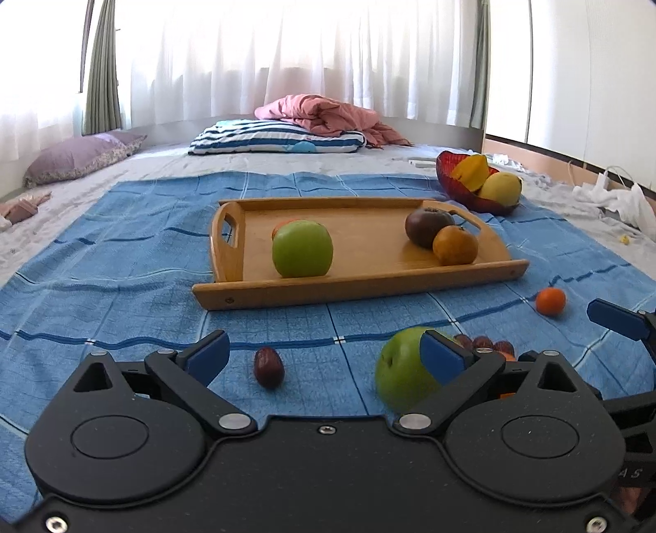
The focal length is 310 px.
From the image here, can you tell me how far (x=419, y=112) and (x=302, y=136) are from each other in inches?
37.62

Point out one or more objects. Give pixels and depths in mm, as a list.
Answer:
- dark fruit [427,227]: 363 mm
- wooden tray [349,292]: 280 mm
- red bowl [451,175]: 629 mm
- date [269,366]: 186 mm
- pink blanket [320,114]: 1107 mm
- green apple [301,247]: 275 mm

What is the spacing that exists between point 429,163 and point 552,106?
0.81 m

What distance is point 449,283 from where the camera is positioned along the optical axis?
30.7cm

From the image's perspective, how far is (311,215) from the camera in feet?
1.52

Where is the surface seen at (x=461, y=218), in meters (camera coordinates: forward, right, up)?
(0.461, 0.216, 0.076)

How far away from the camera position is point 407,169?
934 mm

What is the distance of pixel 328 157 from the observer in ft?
3.41

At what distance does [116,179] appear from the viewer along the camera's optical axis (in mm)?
760

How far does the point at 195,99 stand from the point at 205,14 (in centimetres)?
51.2

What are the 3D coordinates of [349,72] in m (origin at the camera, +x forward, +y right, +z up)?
(1.492, 0.120, 1.096)

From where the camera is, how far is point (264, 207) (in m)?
0.47

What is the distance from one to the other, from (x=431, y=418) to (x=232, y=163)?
96.4 cm

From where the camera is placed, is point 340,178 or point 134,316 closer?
point 134,316

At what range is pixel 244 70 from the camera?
4.508 feet

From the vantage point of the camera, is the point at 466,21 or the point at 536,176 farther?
the point at 466,21

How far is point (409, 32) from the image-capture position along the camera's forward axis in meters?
1.39

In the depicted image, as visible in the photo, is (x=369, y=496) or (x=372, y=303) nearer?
(x=369, y=496)
